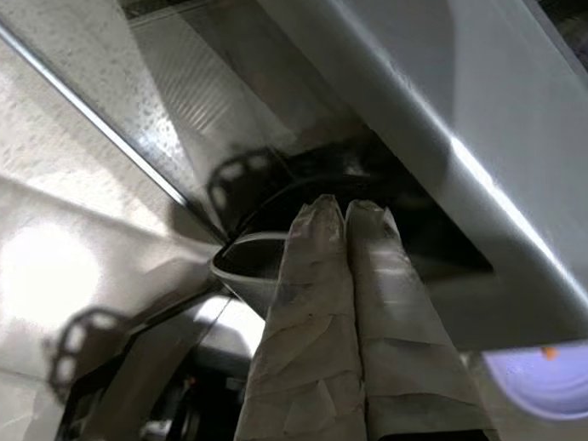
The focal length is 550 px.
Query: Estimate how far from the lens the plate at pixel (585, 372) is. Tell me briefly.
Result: Looks like 45.3 cm.
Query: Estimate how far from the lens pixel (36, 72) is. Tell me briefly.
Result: Looks like 34.5 cm.
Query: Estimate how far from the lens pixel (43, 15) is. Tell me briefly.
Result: Looks like 34.4 cm.
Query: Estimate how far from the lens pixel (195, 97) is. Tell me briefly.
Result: Looks like 36.2 cm.
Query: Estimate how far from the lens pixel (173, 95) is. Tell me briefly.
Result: Looks like 36.2 cm.
